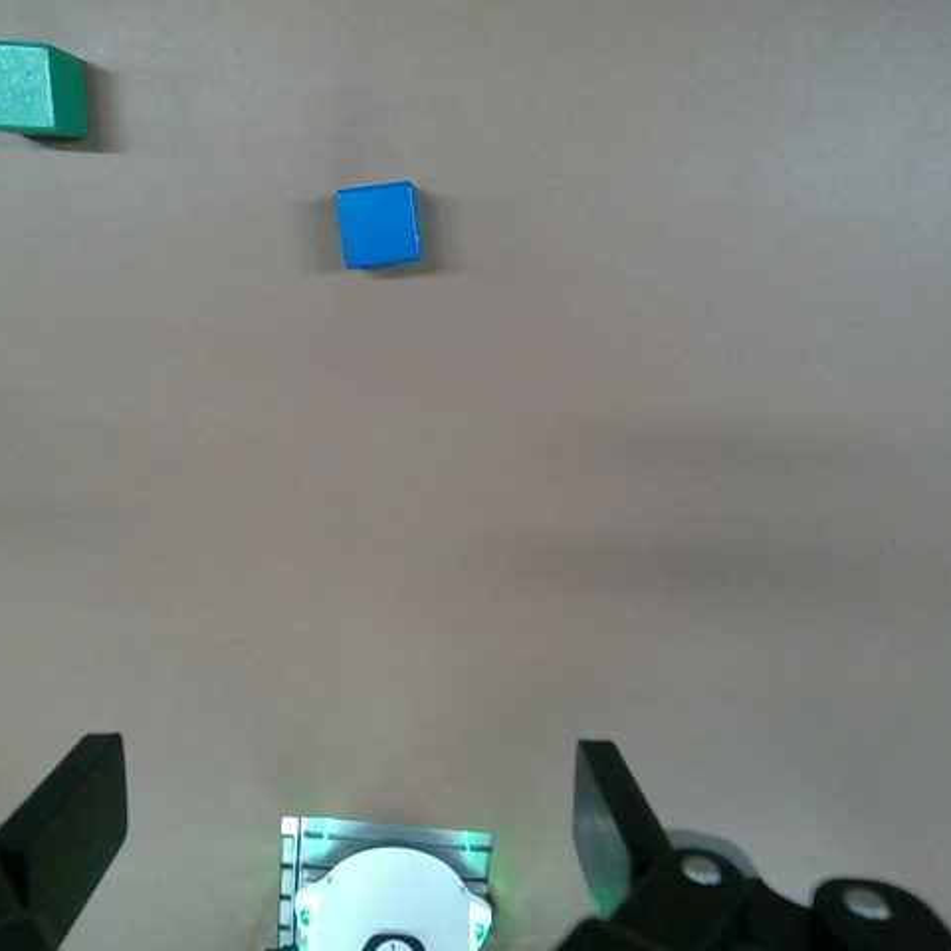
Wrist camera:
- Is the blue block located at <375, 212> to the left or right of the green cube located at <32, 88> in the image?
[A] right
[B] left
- A
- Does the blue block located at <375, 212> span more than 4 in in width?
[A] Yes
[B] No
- B
